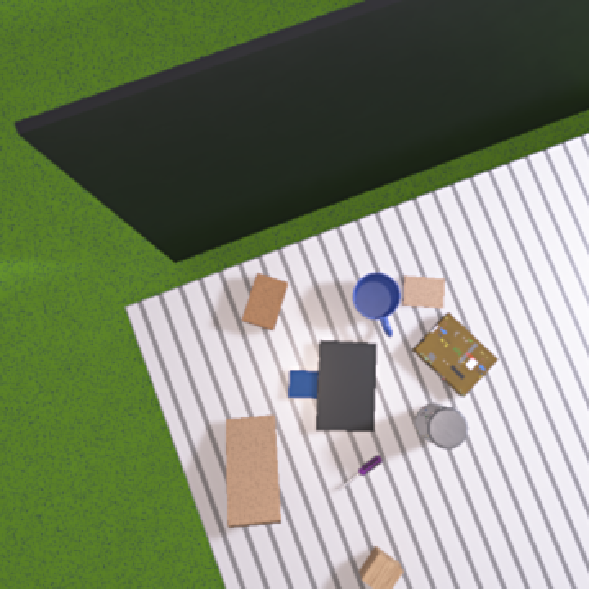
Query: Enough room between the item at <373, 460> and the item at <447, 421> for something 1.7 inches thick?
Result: Yes.
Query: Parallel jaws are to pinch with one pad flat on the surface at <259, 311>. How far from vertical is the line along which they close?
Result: 0°.
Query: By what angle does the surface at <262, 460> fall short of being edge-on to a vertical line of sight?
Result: 66°.
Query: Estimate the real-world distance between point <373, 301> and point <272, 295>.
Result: 7.2 inches.
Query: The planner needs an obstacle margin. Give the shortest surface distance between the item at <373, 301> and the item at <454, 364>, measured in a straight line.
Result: 1.8 inches.
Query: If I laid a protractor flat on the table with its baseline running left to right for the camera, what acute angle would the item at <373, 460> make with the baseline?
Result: 35°.
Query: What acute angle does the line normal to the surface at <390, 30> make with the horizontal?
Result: 0°.
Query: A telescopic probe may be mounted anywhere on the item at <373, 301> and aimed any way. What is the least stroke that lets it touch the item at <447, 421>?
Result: 5.2 inches.
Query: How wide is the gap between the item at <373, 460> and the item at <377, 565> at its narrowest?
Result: 4.4 inches.
